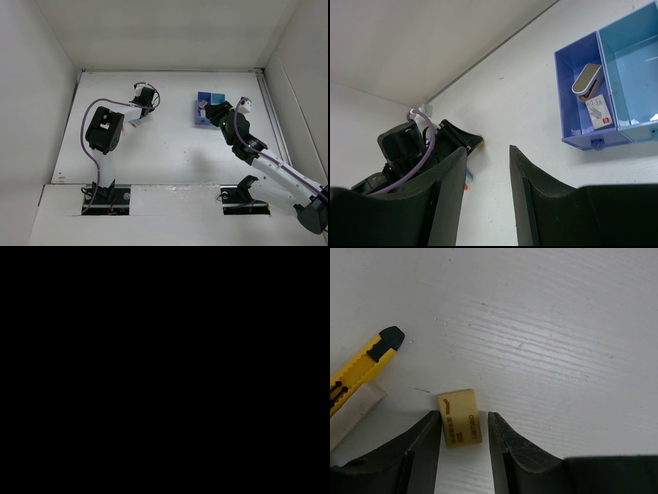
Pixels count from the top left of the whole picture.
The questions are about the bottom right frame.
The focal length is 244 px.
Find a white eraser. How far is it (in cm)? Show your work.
Location: (344, 424)
Edges: (332, 417), (348, 432)
Span in the image = sqrt((348 - 332)^2 + (432 - 417)^2) = 22 px
True span ≈ 1.2 cm
Depth = focal length * true span / span in the image = 244 * 1.2 / 22 = 13.3 cm
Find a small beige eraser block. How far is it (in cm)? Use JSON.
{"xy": [460, 418], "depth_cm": 14.4}
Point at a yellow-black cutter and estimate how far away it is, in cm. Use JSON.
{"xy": [342, 389], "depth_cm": 13.4}
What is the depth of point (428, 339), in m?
0.147
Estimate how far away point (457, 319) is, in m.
0.149
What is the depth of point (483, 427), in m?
0.156
